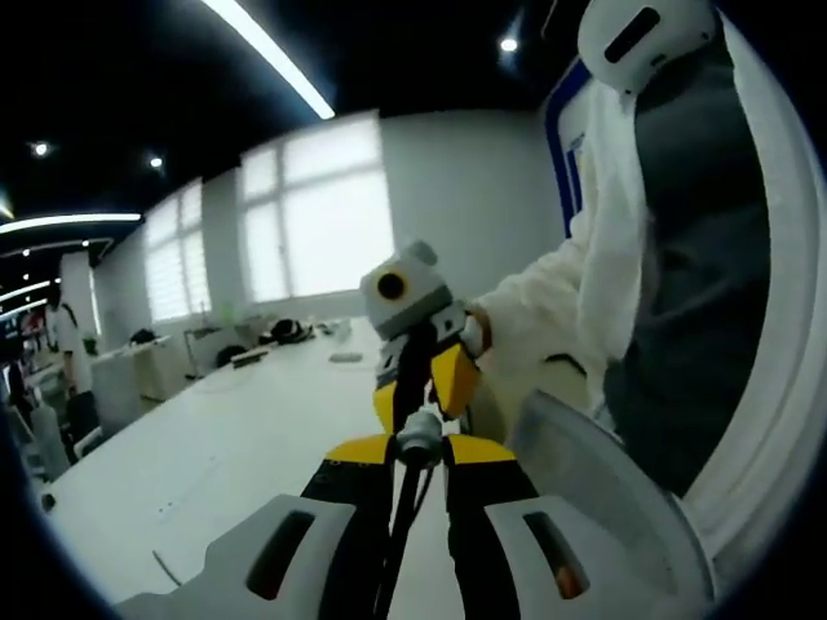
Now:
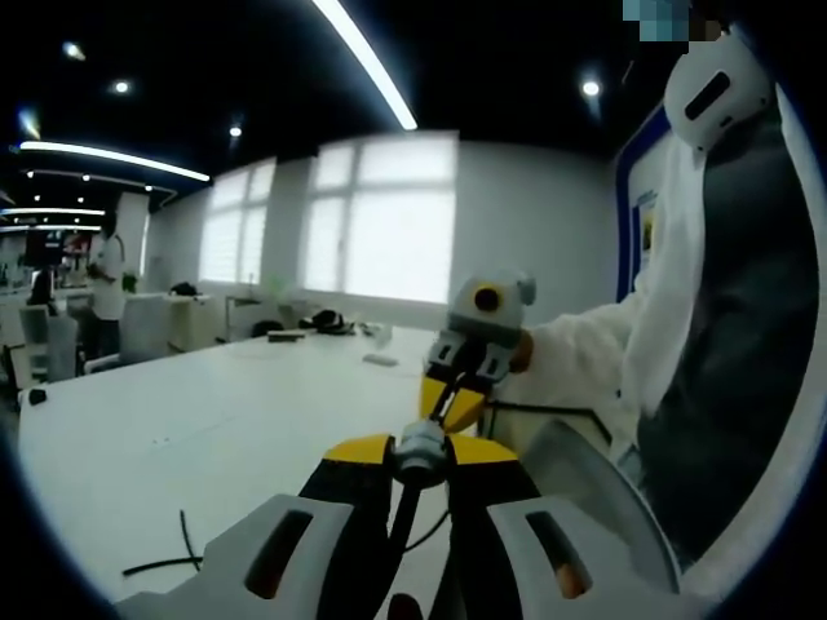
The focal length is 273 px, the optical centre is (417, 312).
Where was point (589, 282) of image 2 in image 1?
[535, 232]
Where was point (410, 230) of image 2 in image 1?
[346, 219]
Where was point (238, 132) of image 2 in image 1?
[159, 162]
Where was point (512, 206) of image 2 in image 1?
[443, 173]
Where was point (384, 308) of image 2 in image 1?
[338, 302]
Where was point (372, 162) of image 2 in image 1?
[296, 159]
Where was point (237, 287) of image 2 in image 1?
[191, 319]
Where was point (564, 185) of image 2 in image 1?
[492, 143]
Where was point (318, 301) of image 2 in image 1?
[272, 312]
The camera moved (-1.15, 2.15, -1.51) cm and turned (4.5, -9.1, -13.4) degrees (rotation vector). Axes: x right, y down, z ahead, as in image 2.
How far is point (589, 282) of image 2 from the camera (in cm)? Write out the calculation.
Match in image 1: (535, 232)
Lens distortion: too large to triangulate
Depth by eye ≈ 216.6 cm
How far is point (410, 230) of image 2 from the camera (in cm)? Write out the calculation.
Match in image 1: (346, 219)
Lens distortion: small
Without the rotation = (346, 219) rotated by (-4.5, 9.1, 13.4) degrees = (411, 236)
Parallax in y = 236 - 230 = 6 px, too small to triangulate
Depth by eye ≈ 256.1 cm
